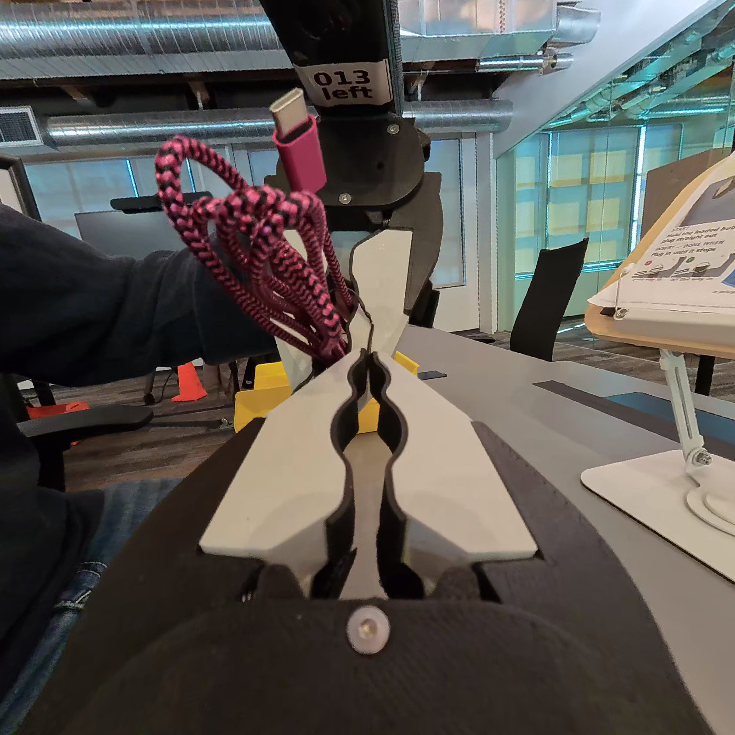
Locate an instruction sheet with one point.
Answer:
(696, 277)

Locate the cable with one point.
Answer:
(274, 250)

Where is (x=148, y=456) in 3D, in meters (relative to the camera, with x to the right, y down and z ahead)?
(-1.453, 0.591, 2.303)

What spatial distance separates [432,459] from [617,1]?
4.65 meters

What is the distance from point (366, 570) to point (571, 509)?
0.26m

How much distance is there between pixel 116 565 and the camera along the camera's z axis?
5.9cm

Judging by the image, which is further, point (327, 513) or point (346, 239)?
point (346, 239)

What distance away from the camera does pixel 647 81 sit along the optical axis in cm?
397.3

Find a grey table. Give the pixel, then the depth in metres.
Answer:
(515, 400), 0.647 metres

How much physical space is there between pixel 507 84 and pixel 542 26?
1567 millimetres

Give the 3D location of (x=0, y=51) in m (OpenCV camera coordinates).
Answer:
(-2.535, -2.175, 2.566)

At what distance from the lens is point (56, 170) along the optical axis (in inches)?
164.75

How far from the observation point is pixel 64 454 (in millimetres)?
2489

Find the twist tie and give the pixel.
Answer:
(368,322)

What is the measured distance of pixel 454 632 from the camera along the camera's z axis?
47 mm

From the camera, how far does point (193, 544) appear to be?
63 millimetres

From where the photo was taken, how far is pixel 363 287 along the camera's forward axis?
164 mm

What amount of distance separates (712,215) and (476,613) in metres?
0.46

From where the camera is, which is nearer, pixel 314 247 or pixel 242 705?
pixel 242 705

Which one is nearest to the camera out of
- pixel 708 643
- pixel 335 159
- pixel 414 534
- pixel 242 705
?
pixel 242 705

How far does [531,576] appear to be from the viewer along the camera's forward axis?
58 millimetres

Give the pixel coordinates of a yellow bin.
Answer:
(260,404)
